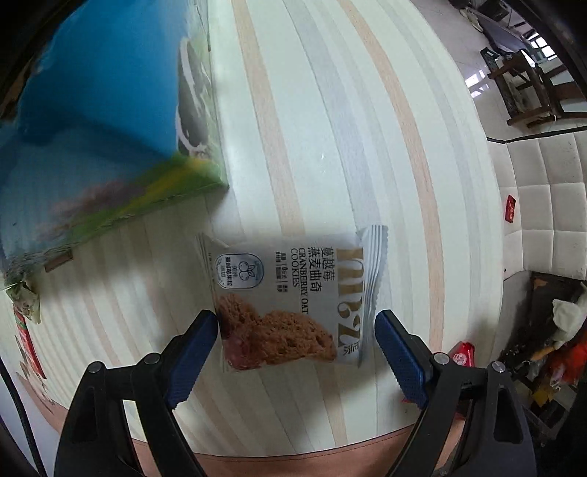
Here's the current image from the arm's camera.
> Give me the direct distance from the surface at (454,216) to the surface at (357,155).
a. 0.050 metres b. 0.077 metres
b.
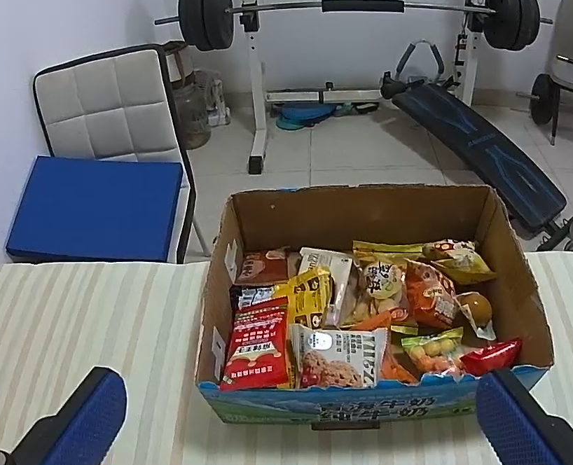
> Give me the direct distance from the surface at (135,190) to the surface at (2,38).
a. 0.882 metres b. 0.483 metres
b.
